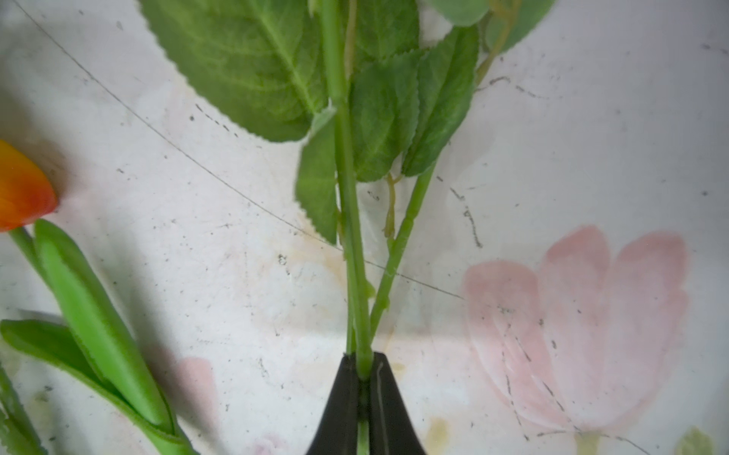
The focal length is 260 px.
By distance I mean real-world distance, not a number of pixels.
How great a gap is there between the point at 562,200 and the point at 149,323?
203 millimetres

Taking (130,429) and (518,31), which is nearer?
(518,31)

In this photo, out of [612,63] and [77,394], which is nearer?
[612,63]

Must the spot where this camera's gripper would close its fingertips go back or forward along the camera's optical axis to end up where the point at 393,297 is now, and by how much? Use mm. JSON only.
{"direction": "forward", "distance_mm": 26}

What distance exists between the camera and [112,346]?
0.109 m

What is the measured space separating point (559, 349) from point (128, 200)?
21.5 centimetres

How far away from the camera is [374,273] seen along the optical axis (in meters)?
0.120

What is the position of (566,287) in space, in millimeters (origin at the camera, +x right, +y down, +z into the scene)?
(96, 28, 119)

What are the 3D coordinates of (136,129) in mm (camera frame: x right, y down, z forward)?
(-100, -38, 113)

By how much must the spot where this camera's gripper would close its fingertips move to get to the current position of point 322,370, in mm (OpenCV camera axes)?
(-20, 19, 33)

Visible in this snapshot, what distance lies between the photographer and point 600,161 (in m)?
0.110

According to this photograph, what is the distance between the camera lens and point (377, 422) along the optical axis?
6.5 centimetres

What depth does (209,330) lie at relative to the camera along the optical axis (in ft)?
0.415

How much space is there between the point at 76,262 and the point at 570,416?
23.4 centimetres

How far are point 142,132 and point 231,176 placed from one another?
43 millimetres

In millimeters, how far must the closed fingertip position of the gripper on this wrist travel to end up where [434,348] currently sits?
47

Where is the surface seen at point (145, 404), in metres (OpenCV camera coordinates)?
(-0.098, 0.077, 0.115)

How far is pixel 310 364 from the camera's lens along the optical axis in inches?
5.04

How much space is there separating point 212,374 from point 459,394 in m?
0.126

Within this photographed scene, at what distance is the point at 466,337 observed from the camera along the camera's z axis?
0.406 ft

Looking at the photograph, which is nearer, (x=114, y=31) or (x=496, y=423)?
(x=114, y=31)

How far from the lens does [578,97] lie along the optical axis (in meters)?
0.107

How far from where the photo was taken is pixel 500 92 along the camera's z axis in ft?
0.351

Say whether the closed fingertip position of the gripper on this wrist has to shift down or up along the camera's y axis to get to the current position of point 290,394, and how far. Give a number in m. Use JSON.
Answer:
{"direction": "down", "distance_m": 0.032}

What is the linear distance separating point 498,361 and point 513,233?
0.195 ft
